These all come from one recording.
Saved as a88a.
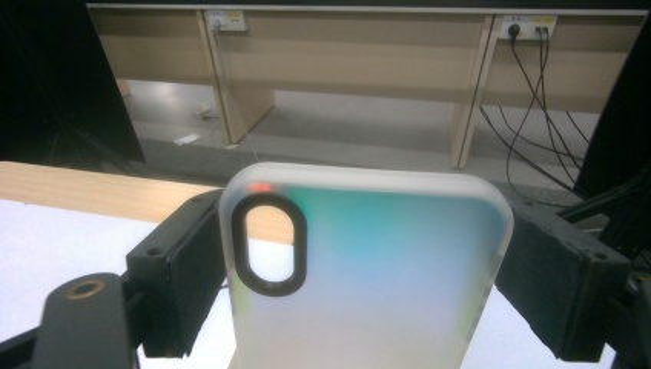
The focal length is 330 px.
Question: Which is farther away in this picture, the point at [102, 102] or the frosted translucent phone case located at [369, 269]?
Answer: the point at [102, 102]

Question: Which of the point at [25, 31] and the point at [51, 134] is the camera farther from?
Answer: the point at [51, 134]

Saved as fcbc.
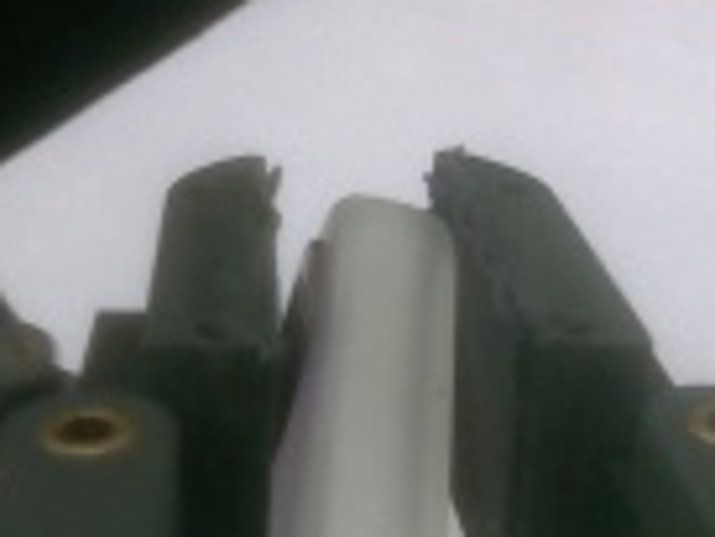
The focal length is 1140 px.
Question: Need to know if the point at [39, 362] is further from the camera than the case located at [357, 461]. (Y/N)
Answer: Y

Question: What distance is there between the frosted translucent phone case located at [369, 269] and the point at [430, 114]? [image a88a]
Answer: around 2.25 meters

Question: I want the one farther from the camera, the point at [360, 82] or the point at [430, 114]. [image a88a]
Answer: the point at [430, 114]

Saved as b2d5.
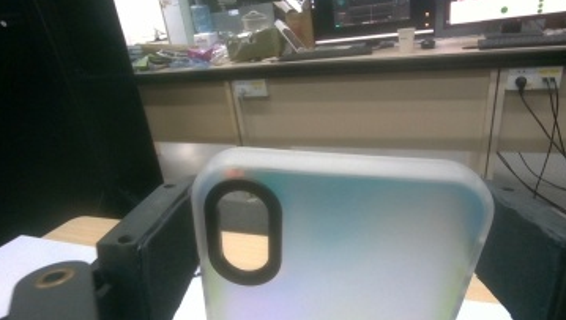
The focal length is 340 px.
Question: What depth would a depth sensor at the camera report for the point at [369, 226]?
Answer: around 0.08 meters

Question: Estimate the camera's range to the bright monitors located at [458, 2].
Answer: around 1.59 meters

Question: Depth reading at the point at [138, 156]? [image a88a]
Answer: around 1.43 meters

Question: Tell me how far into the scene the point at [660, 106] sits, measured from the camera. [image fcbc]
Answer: around 0.39 meters

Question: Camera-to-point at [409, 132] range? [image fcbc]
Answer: around 0.42 meters

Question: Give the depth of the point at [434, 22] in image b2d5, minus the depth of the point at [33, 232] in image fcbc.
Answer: 1.22 meters

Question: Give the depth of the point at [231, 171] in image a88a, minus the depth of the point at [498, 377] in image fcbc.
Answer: 1.57 meters

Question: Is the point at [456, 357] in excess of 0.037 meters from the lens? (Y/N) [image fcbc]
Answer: Y

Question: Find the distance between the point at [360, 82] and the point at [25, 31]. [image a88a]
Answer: around 1.25 meters

